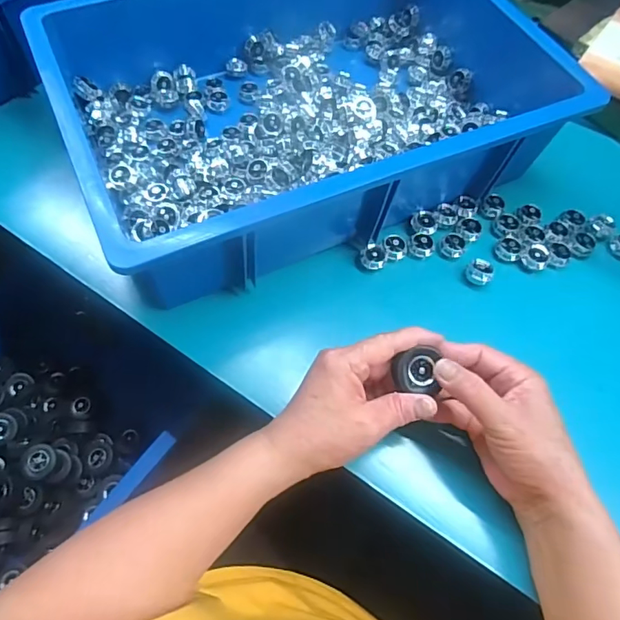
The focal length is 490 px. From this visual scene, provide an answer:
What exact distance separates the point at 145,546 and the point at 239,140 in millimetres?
377

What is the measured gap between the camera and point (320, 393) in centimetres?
33.5

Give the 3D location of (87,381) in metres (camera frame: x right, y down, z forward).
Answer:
(-0.291, 0.094, 0.626)

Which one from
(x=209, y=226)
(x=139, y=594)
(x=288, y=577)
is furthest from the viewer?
(x=288, y=577)

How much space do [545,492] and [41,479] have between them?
1.648 feet

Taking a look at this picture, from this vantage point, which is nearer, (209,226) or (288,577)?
(209,226)

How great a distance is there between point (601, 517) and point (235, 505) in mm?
228

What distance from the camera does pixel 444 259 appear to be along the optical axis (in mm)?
478

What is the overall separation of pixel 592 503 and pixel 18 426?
0.584 meters

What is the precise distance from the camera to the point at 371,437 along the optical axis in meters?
0.328

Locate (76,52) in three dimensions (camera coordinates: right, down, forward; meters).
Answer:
(-0.239, -0.264, 0.477)

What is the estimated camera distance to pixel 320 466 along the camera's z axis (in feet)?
1.098

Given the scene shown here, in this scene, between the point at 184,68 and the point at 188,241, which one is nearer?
the point at 188,241

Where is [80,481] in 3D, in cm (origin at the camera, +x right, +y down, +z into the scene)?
(-26.8, 19.9, 55.9)

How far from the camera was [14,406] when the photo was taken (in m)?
0.588

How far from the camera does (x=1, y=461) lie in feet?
1.800

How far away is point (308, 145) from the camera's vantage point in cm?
46.4

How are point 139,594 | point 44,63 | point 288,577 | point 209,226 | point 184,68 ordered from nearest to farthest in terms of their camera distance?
point 139,594
point 209,226
point 44,63
point 288,577
point 184,68

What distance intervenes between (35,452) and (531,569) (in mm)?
494

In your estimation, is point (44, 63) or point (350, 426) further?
point (44, 63)

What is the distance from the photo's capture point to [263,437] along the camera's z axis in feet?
1.108

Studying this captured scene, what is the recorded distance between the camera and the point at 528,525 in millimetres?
344

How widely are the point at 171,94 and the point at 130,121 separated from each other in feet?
0.197
